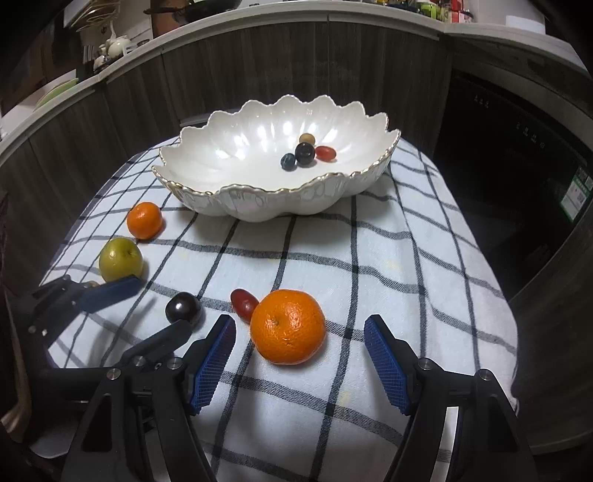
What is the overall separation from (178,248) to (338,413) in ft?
0.665

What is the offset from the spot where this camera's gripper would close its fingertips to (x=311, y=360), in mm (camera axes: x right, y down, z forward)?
(6, 31, 9)

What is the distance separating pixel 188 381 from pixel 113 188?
425mm

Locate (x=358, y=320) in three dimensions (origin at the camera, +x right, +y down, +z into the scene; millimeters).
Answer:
(41, 45, 152)

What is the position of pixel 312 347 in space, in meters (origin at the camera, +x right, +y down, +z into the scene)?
(0.007, 0.051, 0.120)

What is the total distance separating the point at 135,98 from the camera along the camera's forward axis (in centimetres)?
57.8

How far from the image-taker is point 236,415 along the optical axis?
0.376 feet

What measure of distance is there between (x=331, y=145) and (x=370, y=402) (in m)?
0.308

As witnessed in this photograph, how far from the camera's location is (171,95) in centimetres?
60.3

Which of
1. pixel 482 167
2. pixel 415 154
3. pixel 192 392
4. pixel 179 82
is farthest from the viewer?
pixel 179 82

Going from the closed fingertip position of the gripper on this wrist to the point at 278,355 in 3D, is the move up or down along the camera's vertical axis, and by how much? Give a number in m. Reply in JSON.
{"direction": "down", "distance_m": 0.019}

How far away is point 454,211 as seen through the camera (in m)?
0.216

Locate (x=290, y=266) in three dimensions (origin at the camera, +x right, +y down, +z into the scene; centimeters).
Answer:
(-0.9, 0.8, 18.8)

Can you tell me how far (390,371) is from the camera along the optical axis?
0.080 meters

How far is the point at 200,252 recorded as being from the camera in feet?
0.671

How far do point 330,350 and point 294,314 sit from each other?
0.134 ft

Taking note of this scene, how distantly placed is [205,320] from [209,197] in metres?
0.094

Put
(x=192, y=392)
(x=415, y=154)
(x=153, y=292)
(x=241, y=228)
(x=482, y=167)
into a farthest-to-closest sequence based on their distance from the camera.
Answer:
(x=482, y=167) → (x=415, y=154) → (x=241, y=228) → (x=153, y=292) → (x=192, y=392)

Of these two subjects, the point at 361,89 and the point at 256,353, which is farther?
the point at 361,89

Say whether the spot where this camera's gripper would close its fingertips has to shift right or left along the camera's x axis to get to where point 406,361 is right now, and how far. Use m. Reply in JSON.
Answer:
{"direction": "right", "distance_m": 0.041}

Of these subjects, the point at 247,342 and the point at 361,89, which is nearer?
the point at 247,342

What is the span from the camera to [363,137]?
0.260 metres

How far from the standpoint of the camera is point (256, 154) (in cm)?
31.1

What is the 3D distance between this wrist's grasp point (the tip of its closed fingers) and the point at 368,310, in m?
0.054

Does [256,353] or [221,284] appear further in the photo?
[221,284]

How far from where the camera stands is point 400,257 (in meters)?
0.179

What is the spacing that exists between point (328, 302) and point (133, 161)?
0.486 m
